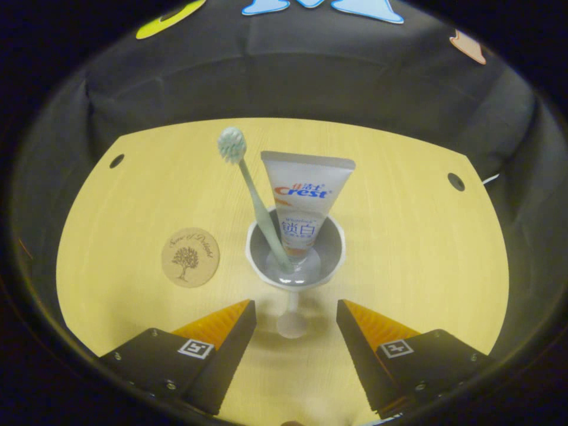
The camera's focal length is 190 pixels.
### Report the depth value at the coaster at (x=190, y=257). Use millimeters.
about 227 mm

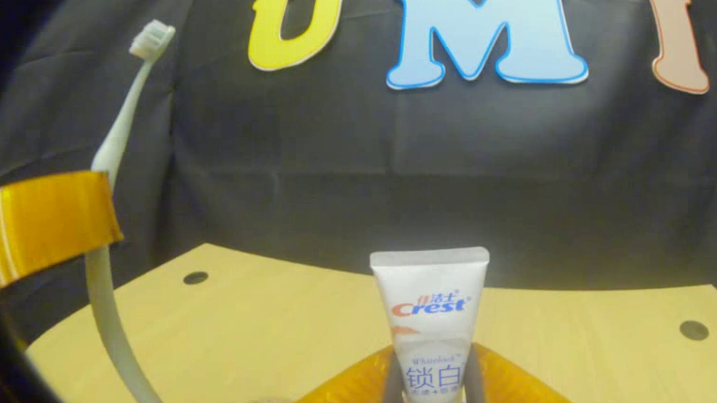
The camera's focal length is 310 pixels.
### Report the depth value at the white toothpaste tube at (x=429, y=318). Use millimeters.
about 104 mm

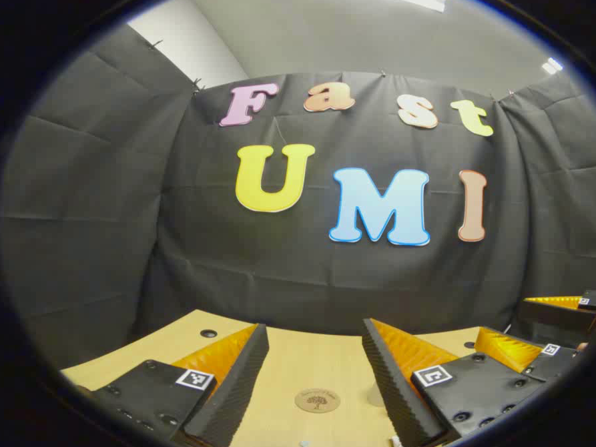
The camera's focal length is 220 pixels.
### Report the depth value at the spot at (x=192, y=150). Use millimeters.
about 1009 mm

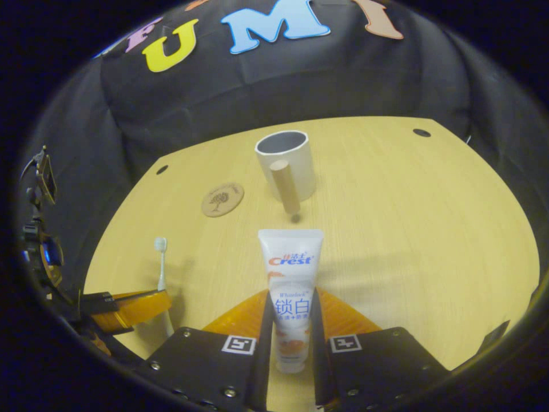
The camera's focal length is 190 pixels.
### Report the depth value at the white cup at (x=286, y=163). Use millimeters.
about 194 mm

